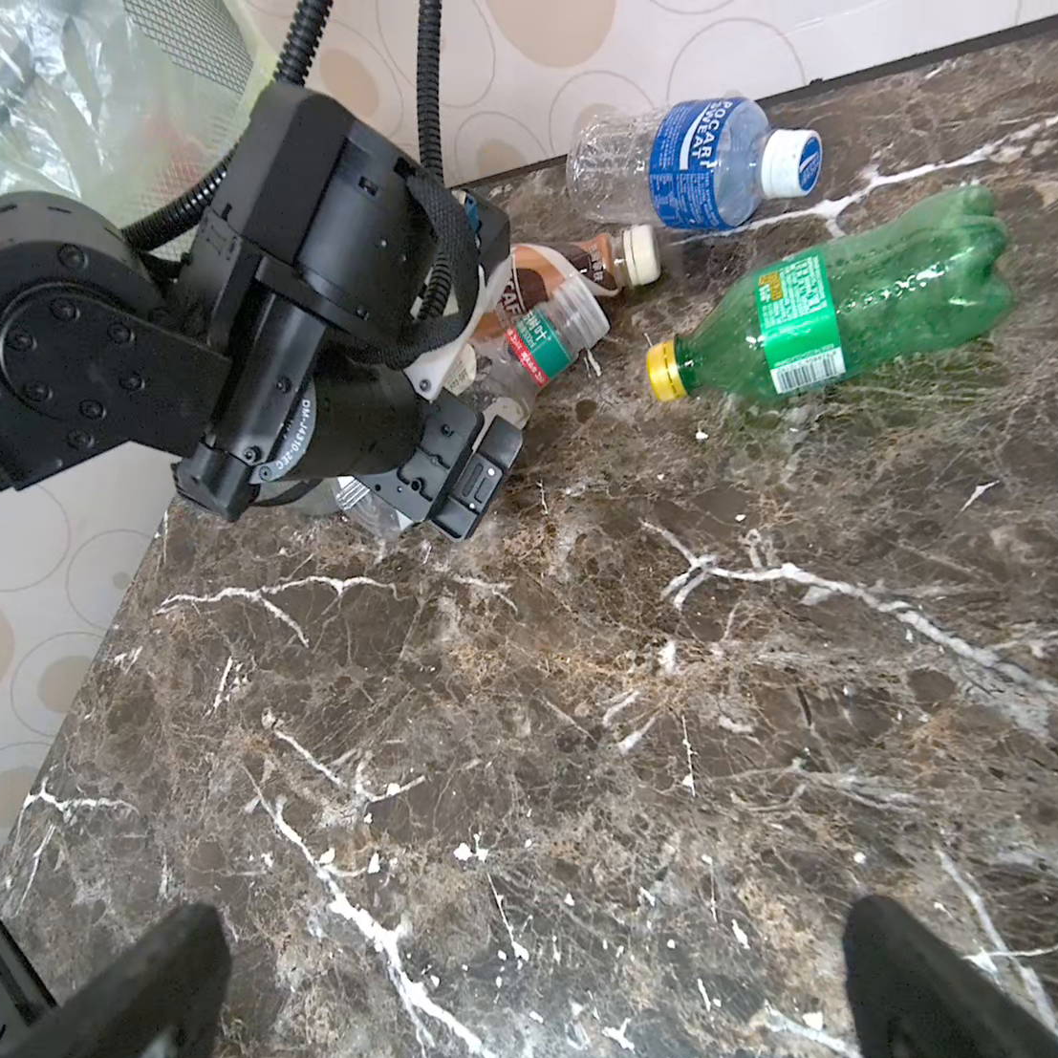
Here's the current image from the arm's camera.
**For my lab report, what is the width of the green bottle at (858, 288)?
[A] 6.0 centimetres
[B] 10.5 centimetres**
[A] 6.0 centimetres

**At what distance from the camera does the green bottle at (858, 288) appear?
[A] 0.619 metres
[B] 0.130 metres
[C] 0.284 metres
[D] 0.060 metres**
[C] 0.284 metres

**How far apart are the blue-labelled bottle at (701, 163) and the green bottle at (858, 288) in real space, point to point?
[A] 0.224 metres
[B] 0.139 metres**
[B] 0.139 metres

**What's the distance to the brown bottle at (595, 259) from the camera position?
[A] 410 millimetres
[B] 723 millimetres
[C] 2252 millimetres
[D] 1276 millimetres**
[A] 410 millimetres

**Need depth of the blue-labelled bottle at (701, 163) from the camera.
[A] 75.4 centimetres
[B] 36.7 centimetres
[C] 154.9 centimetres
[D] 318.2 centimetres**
[B] 36.7 centimetres

